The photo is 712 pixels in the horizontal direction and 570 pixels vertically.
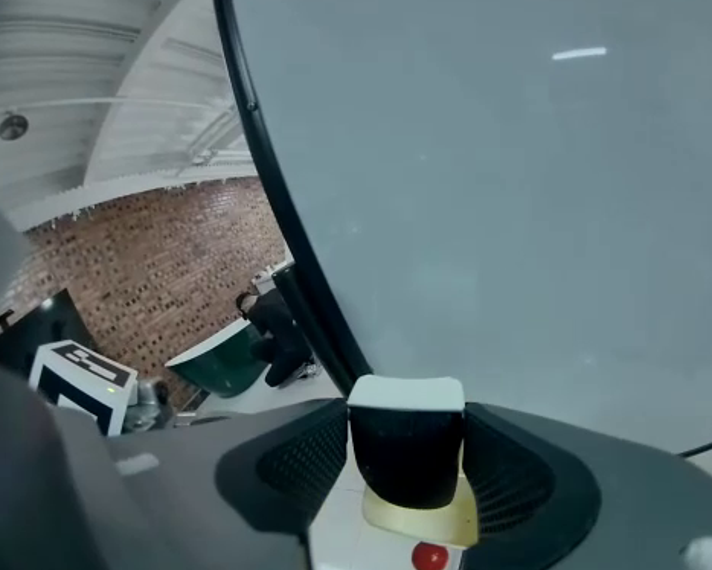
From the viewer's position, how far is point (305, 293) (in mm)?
170

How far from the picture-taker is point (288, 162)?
5.29 inches

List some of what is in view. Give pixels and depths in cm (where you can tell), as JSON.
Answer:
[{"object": "eraser", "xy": [406, 445], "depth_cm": 7.8}, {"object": "pale yellow box", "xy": [427, 517]}]

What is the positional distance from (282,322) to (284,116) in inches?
78.58

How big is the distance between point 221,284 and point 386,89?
149.77 inches

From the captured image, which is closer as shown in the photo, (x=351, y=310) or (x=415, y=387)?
(x=415, y=387)

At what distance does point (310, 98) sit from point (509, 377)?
0.725 ft

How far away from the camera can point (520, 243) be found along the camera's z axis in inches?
3.87

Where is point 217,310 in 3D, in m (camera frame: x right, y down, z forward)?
(-2.033, 0.351, 3.229)

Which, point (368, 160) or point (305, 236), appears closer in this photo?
point (368, 160)

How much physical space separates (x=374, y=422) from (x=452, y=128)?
133 millimetres

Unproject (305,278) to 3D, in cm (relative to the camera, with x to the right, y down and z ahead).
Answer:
(-3.6, -0.5, 16.8)

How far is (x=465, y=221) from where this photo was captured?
107 millimetres

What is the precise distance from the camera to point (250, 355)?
2452 mm

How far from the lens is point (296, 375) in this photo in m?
2.114

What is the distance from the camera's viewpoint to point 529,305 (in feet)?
0.357

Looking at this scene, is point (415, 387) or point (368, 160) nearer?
point (415, 387)

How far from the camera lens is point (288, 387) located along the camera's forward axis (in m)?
2.064
